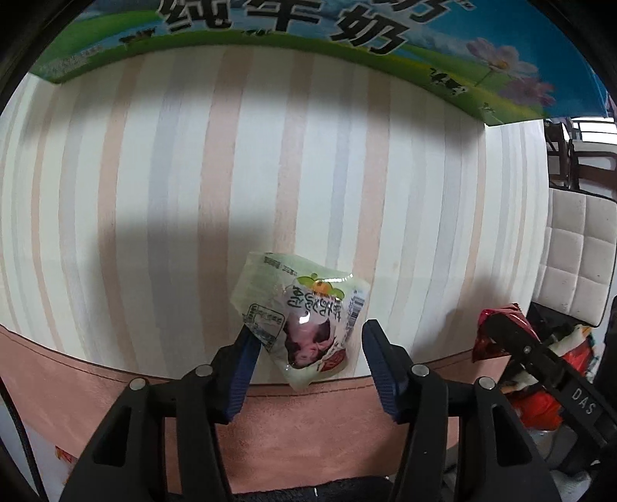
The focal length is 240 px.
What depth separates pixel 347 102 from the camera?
111 millimetres

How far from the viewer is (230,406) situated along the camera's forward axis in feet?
0.21

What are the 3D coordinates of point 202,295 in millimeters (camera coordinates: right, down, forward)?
(-61, 20, 122)

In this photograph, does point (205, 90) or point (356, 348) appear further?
point (356, 348)

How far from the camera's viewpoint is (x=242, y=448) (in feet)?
0.53

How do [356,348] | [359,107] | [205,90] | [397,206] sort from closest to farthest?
[205,90] → [359,107] → [397,206] → [356,348]

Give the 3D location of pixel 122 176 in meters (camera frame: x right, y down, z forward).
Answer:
(-0.105, -0.047, 0.094)

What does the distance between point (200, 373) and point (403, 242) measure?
131mm

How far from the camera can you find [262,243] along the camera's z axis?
0.12m

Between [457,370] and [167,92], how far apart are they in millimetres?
336

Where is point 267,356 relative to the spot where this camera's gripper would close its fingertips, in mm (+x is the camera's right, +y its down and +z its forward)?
(-28, 28, 14)

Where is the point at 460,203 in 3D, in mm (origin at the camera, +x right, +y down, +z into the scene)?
(110, -42, 145)

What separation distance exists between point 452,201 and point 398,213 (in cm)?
5.0

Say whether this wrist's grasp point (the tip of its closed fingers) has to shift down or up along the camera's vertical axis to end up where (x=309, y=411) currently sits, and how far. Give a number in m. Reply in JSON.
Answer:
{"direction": "down", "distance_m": 0.085}

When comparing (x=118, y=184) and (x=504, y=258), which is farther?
(x=504, y=258)

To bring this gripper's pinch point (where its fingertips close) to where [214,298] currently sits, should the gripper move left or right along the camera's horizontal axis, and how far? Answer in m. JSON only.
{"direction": "left", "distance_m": 0.054}

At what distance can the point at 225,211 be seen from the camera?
0.11 meters

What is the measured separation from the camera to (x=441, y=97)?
0.12 metres

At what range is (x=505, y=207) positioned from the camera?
0.521 ft

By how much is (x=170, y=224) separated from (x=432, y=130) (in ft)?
0.56

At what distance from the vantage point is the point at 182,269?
0.12m

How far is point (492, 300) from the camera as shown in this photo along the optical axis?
0.19 meters

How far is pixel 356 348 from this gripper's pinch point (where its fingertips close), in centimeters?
5.0

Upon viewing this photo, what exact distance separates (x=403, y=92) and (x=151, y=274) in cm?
19.0

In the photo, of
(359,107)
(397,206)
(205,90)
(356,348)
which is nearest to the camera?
(205,90)

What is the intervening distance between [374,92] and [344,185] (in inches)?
2.56

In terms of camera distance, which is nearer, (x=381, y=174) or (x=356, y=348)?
(x=381, y=174)
